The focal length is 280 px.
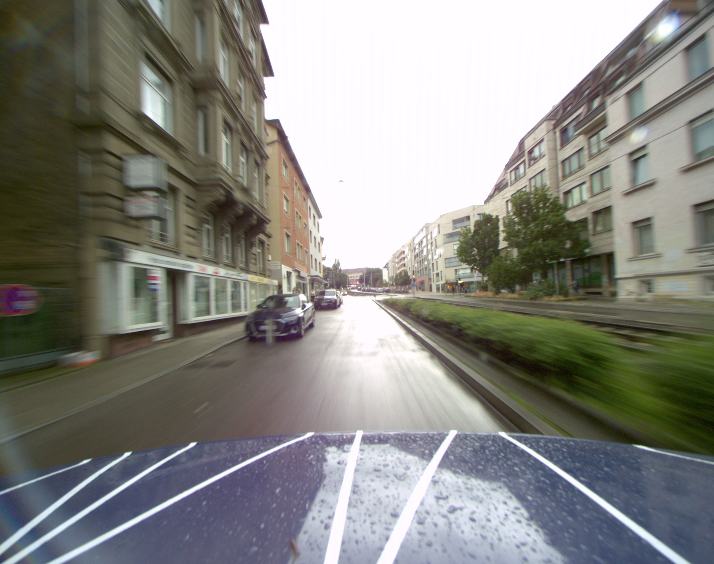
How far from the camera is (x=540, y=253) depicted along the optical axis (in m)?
22.9

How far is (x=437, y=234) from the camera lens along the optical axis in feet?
230

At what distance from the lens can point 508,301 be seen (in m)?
28.5

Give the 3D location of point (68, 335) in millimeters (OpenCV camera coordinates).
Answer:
(-6436, 1213, 6229)

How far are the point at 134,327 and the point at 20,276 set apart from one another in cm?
246

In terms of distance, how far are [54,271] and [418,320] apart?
34.9ft

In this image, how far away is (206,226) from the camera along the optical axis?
11.5 metres

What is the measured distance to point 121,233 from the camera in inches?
273

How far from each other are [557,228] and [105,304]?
2790cm

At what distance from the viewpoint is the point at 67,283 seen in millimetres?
6402

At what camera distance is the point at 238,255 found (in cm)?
1357

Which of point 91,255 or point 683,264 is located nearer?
point 91,255

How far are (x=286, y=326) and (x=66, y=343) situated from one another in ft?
16.0

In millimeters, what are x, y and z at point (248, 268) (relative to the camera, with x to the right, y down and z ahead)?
(-5712, -677, 14673)

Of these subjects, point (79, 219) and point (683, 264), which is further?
point (683, 264)

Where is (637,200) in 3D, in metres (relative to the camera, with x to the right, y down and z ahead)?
(17.11, -4.94, 16.91)

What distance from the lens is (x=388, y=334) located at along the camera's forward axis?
33.9 ft

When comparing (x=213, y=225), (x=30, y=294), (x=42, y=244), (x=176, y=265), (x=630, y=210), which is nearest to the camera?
(x=30, y=294)

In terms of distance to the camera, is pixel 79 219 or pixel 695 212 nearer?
pixel 79 219

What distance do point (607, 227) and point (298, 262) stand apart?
2642 cm

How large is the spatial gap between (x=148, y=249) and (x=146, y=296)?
1315 mm

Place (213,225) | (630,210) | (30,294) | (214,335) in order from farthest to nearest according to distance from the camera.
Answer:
(630,210), (213,225), (214,335), (30,294)

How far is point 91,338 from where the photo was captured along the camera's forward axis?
6207mm
